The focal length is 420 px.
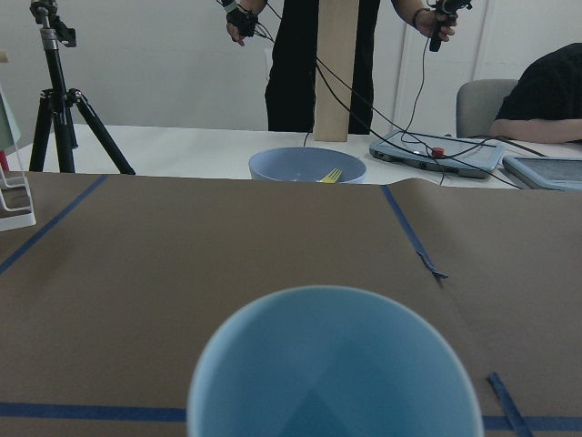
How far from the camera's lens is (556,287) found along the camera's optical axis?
39.4cm

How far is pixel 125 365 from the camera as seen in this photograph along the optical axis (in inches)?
11.29

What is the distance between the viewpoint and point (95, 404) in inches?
10.13

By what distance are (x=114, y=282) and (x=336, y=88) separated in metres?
0.901

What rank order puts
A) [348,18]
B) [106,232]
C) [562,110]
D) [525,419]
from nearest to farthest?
[525,419] < [106,232] < [348,18] < [562,110]

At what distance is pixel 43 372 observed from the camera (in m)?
0.277

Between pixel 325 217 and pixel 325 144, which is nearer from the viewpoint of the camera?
pixel 325 217

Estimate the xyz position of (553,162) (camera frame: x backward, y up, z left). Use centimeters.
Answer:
(-98.9, 13.7, -61.4)

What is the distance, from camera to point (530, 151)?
112.4cm

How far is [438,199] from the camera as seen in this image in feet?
1.868

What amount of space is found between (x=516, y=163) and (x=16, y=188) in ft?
3.208

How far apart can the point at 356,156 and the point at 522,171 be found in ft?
1.238

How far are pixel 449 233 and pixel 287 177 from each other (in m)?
0.349

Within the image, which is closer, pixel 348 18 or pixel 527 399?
pixel 527 399

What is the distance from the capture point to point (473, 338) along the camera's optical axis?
32.6 centimetres

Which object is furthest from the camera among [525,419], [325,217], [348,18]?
[348,18]

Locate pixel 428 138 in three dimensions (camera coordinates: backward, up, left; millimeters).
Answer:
(-1129, 219, -366)

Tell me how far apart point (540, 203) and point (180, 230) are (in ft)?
1.560

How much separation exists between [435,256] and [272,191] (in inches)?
9.25

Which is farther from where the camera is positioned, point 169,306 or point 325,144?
point 325,144

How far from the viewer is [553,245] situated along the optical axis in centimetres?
46.8

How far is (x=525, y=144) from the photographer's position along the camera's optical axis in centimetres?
122.2

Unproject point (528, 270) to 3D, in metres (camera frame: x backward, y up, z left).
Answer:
(-0.418, -0.049, -0.235)
